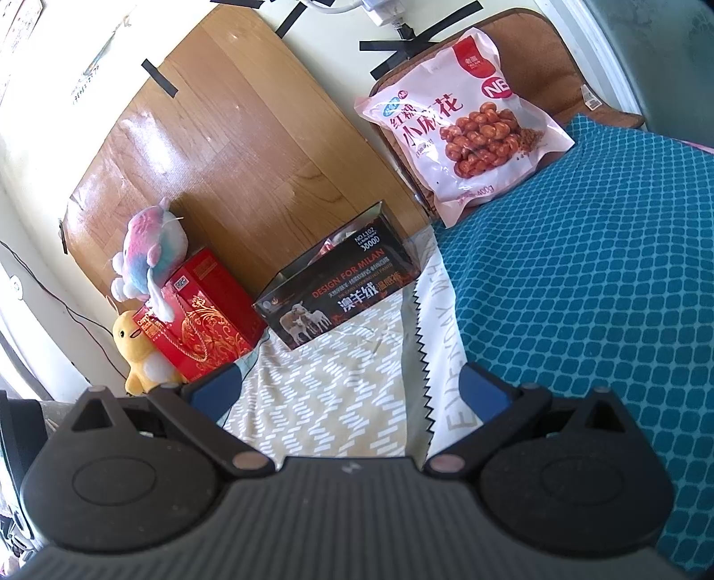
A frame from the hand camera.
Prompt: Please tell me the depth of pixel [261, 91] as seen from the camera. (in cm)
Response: Somewhere near 45.7 centimetres.

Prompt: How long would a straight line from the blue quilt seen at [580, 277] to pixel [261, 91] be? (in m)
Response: I get 0.505 metres.

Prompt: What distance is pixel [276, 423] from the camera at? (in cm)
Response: The camera is 30.8 centimetres from pixel [276, 423].

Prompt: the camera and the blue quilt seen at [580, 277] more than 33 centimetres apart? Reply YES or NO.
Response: NO

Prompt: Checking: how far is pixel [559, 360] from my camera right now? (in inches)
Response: It's roughly 6.4 inches from the lens.

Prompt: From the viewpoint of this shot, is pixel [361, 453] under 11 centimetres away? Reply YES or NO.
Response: NO

